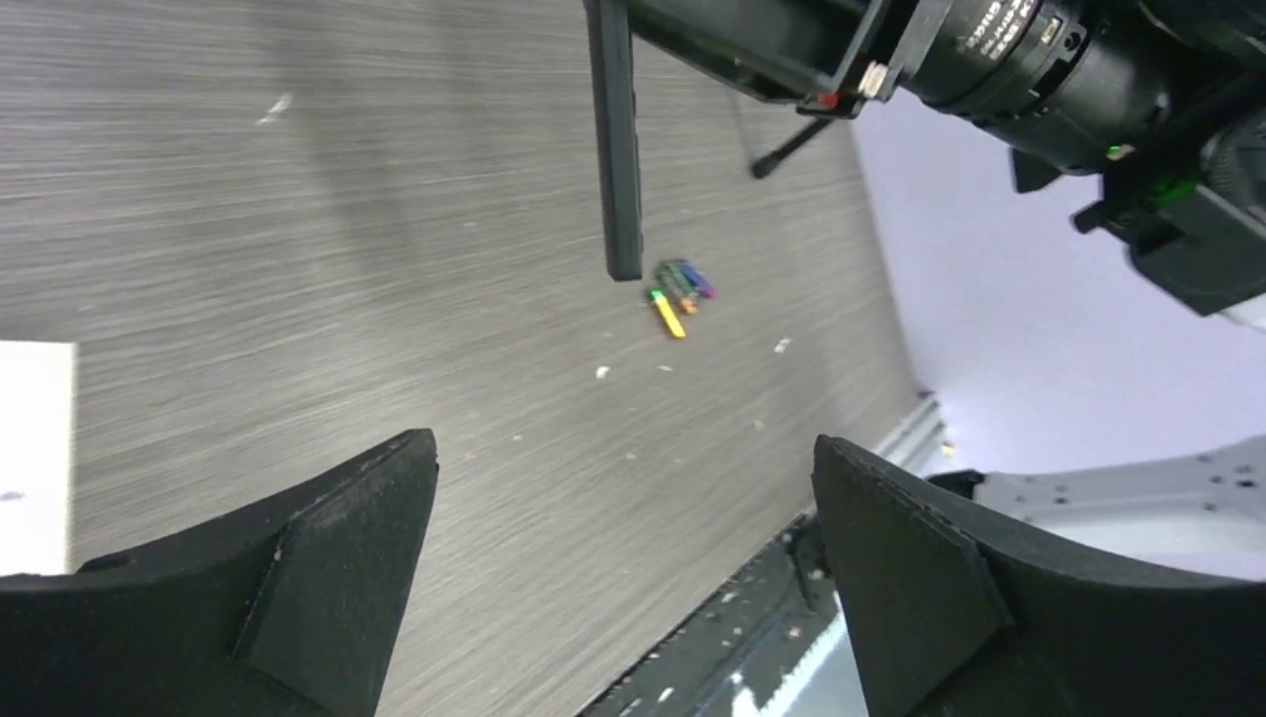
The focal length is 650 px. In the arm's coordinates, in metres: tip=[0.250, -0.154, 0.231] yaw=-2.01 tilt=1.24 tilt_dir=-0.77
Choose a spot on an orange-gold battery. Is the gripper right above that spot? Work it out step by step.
Orange-gold battery: pixel (662, 305)
Where the gripper would land: (307, 478)
Gap right in the picture ≈ 0.236 m
Gap up in the picture ≈ 0.139 m
Picture right, in the arm's axes = (cos(yaw), sin(yaw)) = (cos(-2.01), sin(-2.01)) = (-0.425, -0.905)
Picture up, in the arm's axes = (-sin(yaw), cos(yaw)) = (0.905, -0.425)
Move = gap right · picture right + gap up · picture up = 0.236 · (-0.425, -0.905) + 0.139 · (0.905, -0.425) = (0.025, -0.273) m
New position = tip + move = (0.250, -0.154) + (0.025, -0.273) = (0.275, -0.427) m
Length of the move = √(0.025² + (-0.273)²) = 0.274 m
Lined up (within 0.02 m)? 0.274 ≥ 0.02, so no
